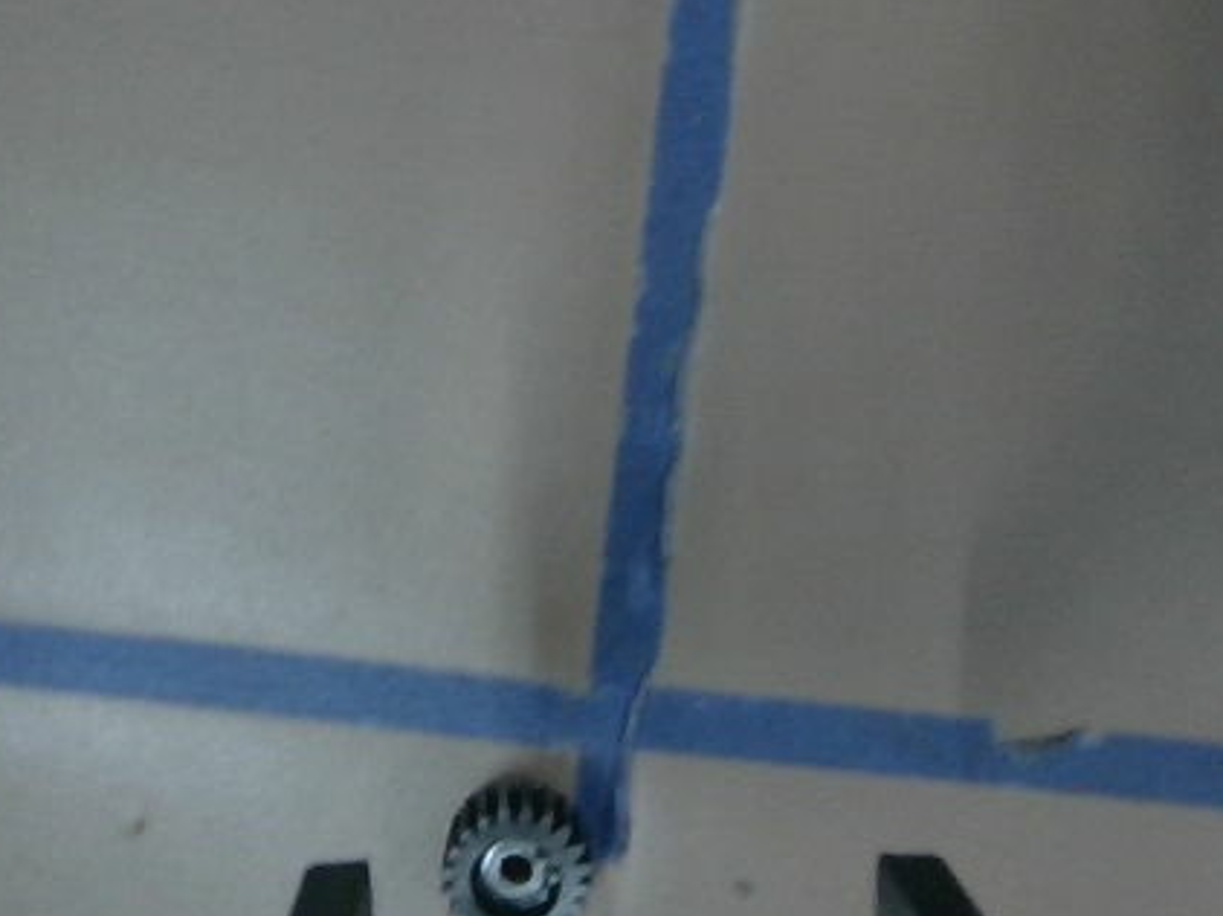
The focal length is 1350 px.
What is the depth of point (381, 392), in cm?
19.3
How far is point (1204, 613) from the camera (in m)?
0.194
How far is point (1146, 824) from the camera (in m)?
0.199
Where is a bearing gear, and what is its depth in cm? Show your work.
Location: (520, 859)
Edges: (444, 862), (589, 862)
Apparent size = 589 − 444 = 145 px
Physical size ≈ 2.1 cm
Distance = focal length × physical size / apparent size = 1350 × 2.1 / 145 = 19.6 cm
